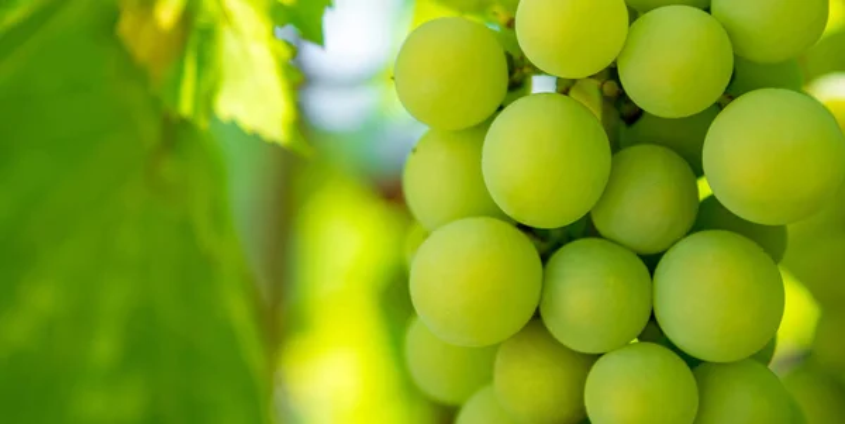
Q: How wide do my fingers need to spread to hold the green grape at column 545, row 159?
A: 1.7 centimetres.
Q: What distance separates the green grape at column 545, row 159 from the camera?
A: 20.0 centimetres.
